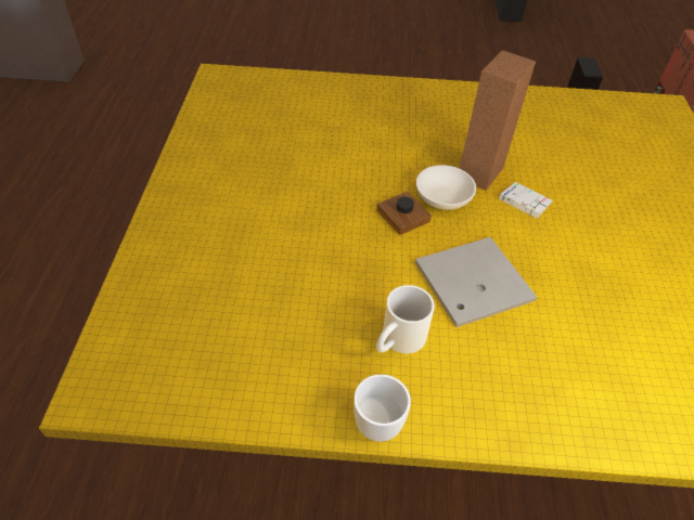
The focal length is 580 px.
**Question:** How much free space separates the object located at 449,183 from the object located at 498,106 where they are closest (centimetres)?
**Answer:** 1

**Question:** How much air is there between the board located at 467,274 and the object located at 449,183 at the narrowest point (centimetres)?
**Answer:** 8

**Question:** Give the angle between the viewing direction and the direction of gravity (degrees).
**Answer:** 41

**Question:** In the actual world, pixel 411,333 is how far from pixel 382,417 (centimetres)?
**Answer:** 13

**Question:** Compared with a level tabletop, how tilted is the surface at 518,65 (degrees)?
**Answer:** 0

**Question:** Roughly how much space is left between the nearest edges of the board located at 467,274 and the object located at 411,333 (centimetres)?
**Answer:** 5

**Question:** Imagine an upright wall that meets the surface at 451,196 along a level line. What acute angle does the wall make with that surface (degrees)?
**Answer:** 89

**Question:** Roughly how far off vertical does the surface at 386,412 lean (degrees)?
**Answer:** 90

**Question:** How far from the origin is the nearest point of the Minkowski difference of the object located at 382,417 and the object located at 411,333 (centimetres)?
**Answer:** 5

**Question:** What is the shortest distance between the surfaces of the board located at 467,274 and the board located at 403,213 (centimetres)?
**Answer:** 7

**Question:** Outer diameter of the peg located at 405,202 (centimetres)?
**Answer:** 3

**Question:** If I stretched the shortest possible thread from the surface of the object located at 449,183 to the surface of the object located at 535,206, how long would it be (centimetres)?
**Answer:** 5

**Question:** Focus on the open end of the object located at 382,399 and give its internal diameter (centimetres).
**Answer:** 7

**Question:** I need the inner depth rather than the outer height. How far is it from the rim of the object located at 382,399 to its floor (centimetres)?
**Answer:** 5

